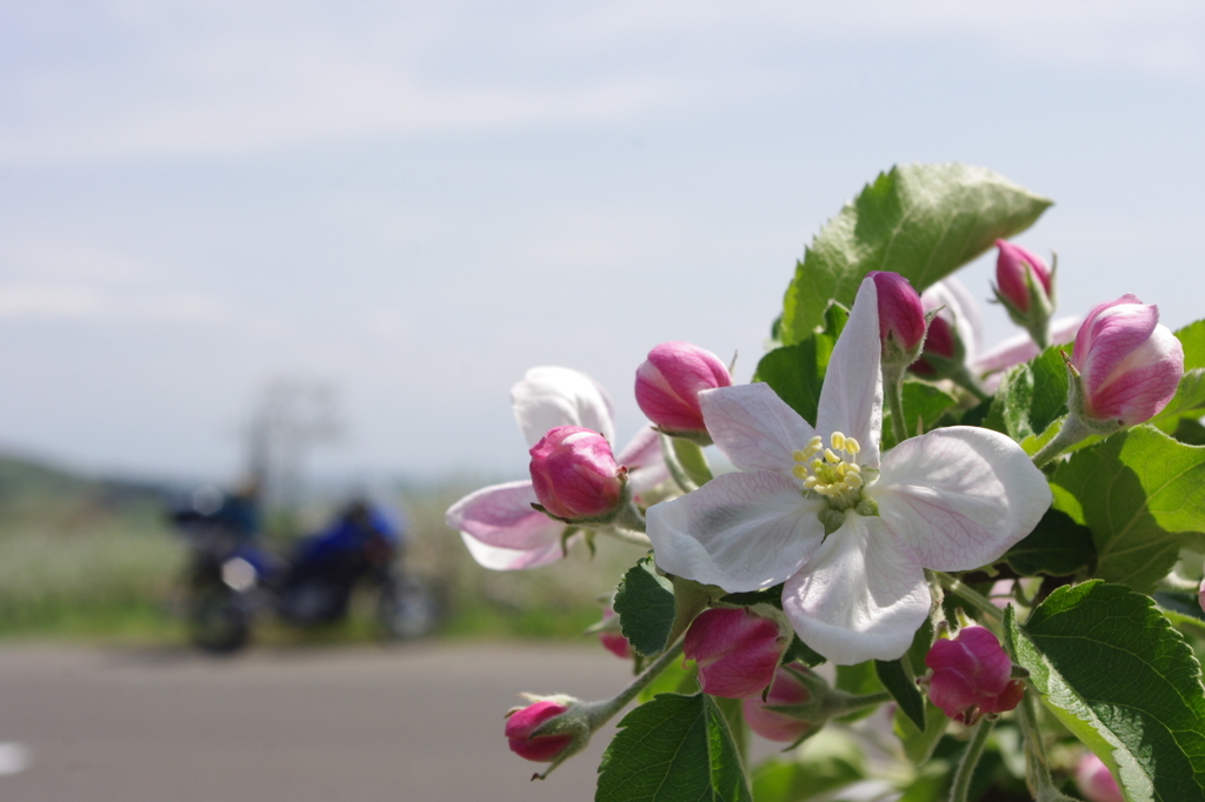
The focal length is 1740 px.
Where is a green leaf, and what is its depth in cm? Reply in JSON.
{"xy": [905, 234], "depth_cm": 21.9}
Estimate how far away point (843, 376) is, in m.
0.188
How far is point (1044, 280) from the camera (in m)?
0.229
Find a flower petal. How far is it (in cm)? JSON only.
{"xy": [856, 380], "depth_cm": 18.8}
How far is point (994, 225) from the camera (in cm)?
22.8
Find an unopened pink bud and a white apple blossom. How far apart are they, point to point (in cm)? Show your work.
Unopened pink bud: pixel (1126, 362), depth ≈ 18.2 cm
White apple blossom: pixel (844, 503), depth ≈ 19.1 cm
Gap across the image ≈ 3.2 cm
Depth gap = 19.1 − 18.2 = 0.9 cm
Distance = √(gap across the image² + depth gap²) = √(3.2² + 0.9²) = 3.3 cm
